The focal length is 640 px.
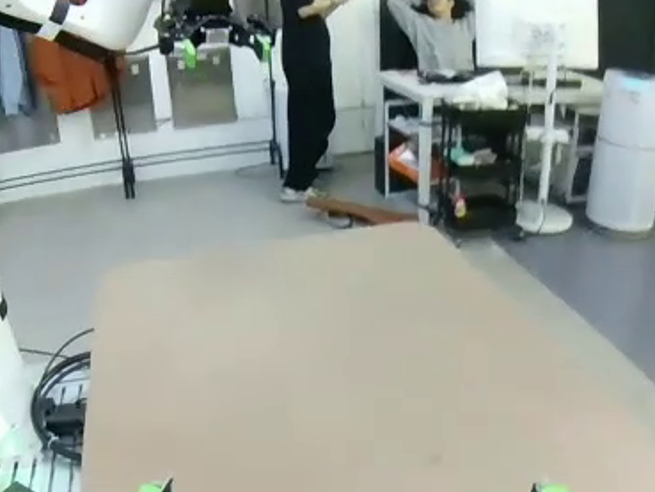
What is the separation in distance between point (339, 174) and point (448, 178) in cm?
108.1

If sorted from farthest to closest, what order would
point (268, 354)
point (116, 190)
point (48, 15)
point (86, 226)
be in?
point (116, 190) → point (86, 226) → point (48, 15) → point (268, 354)

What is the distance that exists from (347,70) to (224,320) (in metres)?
3.587

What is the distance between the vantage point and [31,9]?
87.6 centimetres

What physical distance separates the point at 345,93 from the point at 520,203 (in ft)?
4.934

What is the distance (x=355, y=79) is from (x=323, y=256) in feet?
11.147

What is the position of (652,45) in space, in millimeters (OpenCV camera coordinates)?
(2645, -1702, 4673)

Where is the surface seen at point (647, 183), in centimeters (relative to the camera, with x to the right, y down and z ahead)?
(169.7, -36.3, 314.7)

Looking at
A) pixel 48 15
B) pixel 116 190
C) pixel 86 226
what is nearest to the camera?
pixel 48 15

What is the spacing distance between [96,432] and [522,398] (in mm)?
488

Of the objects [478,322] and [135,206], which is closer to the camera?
[478,322]

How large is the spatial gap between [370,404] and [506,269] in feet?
7.658

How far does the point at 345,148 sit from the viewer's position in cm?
444.4

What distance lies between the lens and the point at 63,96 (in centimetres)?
372.4

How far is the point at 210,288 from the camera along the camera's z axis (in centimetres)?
97.9

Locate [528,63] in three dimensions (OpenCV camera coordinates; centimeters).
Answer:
(102.6, -95.7, 313.8)

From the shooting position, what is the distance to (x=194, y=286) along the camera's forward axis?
3.245 ft

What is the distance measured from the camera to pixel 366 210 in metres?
3.480

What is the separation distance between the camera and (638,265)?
2.940 m

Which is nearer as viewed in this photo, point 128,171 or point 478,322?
point 478,322

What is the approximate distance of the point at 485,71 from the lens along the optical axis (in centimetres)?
350.5

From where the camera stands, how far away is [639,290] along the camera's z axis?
2.711 metres

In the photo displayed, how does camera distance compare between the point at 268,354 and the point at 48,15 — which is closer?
the point at 268,354
